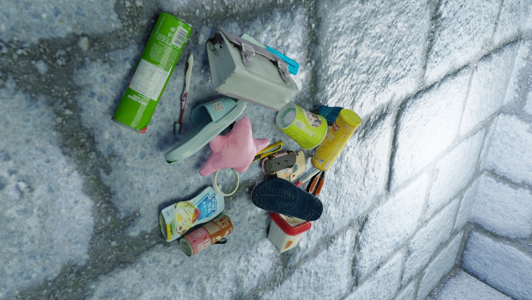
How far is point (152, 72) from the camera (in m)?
0.72
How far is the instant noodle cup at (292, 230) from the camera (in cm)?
125.2
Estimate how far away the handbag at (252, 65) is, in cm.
87.5
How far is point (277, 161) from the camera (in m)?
1.12
